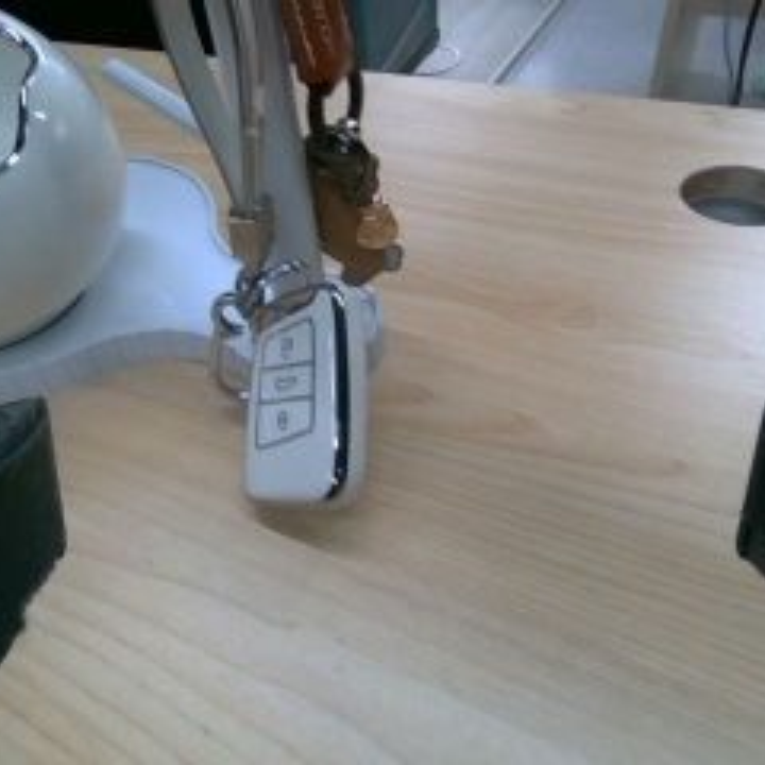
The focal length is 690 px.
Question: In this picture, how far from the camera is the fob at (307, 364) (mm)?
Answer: 221 millimetres

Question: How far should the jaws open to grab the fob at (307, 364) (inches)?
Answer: 1.5 inches

